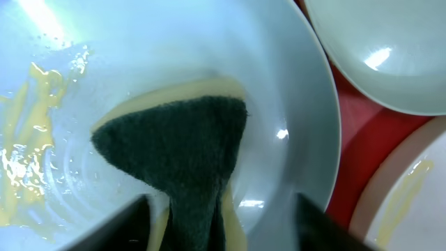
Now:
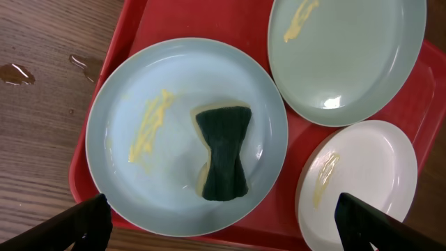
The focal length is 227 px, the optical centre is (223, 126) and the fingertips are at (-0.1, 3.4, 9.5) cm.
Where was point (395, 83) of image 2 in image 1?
out of view
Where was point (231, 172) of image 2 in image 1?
[202, 245]
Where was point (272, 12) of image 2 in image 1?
out of view
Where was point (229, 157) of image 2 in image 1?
[199, 218]
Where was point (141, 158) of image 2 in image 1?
[25, 216]
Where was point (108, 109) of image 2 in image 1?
out of view
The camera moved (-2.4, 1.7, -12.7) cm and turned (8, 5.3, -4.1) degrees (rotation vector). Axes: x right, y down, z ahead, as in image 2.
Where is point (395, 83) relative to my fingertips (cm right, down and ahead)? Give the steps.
Match in image 1: out of view, so can't triangulate
Estimated depth ≈ 25.6 cm
Right of the camera ≈ 19.7 cm
Down from the camera ≈ -4.9 cm
Offset = (right, down, depth) - fingertips = (19.7, -4.9, 25.6) - (-0.1, 3.4, 9.5) = (19.8, -8.3, 16.1) cm
Between the fingers? no
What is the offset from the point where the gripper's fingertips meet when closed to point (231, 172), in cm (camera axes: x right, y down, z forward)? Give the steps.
Match in image 1: (202, 245)
Lens distortion: small
Corrected for the turn = (202, 245) rotated by (-8, -5.3, 4.1) degrees = (167, 288)
Parallax in y = 288 - 172 = 116 px
Pixels from centre = 288 - 126 = 162 px
Depth = (focal length · move down - pixels from centre · move ahead) / parallax = (227 · 1.7 - 162 · (-12.7)) / 116 = (385.9 - (-2057.4)) / 116 = 2443.3 / 116 = 21.1 cm
Right of the camera = (x - centre x) · depth / focal length = (231 - 223) · 21.1 / 227 = 0.7 cm
Down from the camera = (y - centre y) · depth / focal length = (172 - 126) · 21.1 / 227 = 4.3 cm
Offset = (right, down, depth) - fingertips = (0.7, 4.3, 21.1) - (-0.1, 3.4, 9.5) = (0.8, 0.9, 11.6) cm
Between the fingers? no
